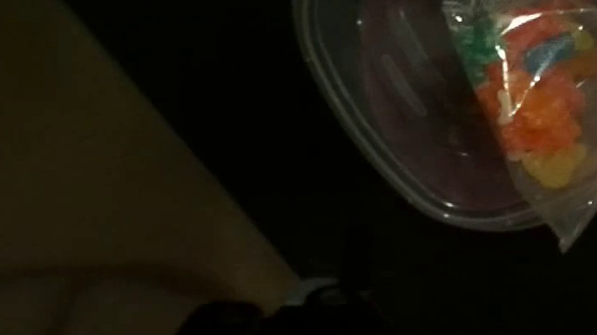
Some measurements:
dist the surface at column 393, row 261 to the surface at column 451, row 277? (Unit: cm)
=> 4 centimeters
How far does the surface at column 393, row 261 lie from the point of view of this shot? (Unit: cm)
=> 40 centimeters
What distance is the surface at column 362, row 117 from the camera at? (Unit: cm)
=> 29 centimeters
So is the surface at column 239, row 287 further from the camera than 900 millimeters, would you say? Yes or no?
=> No
